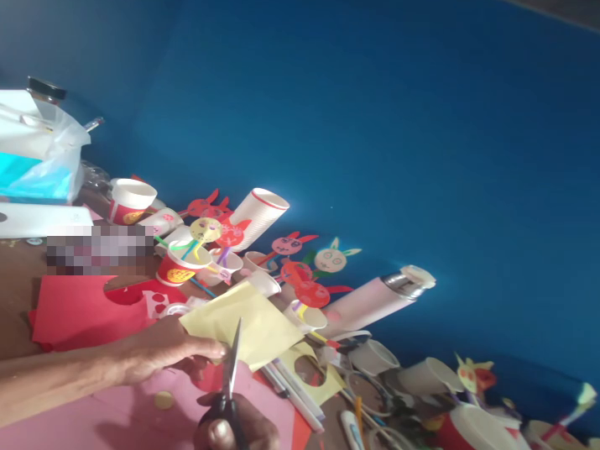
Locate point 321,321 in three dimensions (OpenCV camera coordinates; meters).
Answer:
(0.035, 0.209, 0.444)

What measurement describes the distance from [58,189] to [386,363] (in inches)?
26.89

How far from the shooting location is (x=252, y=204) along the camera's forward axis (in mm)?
439

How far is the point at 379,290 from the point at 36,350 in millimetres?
459

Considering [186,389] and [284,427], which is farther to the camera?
[284,427]

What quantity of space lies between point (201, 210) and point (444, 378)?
589 millimetres

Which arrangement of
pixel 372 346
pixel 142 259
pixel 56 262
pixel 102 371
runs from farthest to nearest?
pixel 372 346
pixel 142 259
pixel 56 262
pixel 102 371

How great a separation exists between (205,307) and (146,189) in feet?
1.075

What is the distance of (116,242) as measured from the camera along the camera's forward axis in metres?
0.380

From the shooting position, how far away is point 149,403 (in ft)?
0.737

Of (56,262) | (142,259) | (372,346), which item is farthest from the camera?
(372,346)

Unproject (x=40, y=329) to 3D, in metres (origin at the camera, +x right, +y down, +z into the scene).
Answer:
(-0.274, 0.150, 0.208)

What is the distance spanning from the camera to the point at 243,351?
0.791 feet

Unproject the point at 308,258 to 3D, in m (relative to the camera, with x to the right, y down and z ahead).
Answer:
(0.015, 0.084, 0.518)

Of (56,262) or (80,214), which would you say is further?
(80,214)

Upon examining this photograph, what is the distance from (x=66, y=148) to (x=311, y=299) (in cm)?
49.9

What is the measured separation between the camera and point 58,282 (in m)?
0.257

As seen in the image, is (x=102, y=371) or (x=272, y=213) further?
(x=272, y=213)

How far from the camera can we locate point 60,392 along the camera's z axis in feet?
0.469

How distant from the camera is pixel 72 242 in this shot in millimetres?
318

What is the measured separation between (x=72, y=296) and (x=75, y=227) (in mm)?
147

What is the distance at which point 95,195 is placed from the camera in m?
0.492

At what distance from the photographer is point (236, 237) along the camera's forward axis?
0.452 meters
